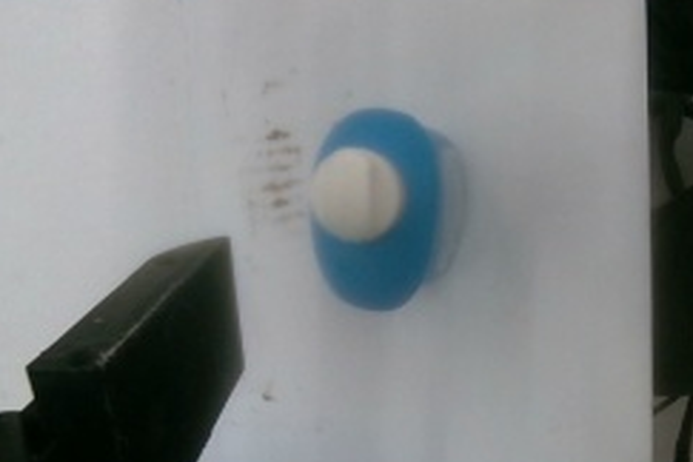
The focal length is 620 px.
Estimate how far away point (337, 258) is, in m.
0.241
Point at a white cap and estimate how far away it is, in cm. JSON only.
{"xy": [357, 181], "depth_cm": 21.2}
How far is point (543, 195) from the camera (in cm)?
39.5
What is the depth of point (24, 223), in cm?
45.4
